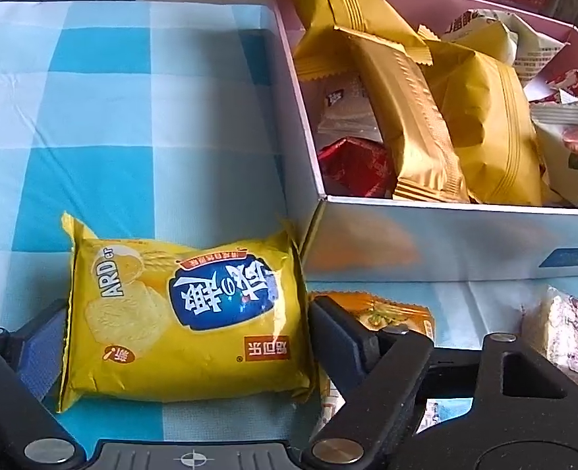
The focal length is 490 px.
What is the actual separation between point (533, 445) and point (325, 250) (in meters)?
0.114

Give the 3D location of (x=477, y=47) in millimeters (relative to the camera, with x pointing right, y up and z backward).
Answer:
(107, 98, -242)

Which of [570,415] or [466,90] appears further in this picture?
[466,90]

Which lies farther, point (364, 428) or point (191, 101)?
point (191, 101)

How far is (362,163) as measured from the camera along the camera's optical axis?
7.40 inches

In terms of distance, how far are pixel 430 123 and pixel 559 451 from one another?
144 millimetres

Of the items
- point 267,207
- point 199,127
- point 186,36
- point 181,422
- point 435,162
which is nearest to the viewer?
point 181,422

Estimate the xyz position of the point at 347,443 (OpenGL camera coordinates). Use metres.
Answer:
(0.010, -0.031, -0.069)

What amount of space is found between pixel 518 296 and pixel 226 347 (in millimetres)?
138

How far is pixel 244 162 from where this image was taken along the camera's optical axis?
0.216 m

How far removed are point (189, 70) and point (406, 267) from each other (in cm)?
15.6

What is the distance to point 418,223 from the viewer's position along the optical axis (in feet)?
0.542

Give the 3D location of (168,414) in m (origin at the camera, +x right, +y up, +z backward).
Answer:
(-0.035, -0.056, -0.142)

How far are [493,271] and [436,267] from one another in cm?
3.0

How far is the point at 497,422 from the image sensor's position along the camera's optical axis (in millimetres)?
72

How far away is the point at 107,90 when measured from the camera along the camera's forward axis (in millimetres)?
227

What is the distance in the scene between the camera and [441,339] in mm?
183

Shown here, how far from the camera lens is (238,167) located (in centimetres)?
21.4

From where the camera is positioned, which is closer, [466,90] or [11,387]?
[11,387]

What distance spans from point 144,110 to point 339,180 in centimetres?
10.0

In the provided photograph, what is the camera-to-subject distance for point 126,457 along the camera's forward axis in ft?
0.200

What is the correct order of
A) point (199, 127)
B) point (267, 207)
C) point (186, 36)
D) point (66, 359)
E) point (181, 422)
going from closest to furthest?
point (66, 359) → point (181, 422) → point (267, 207) → point (199, 127) → point (186, 36)

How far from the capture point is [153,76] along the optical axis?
24.1 centimetres
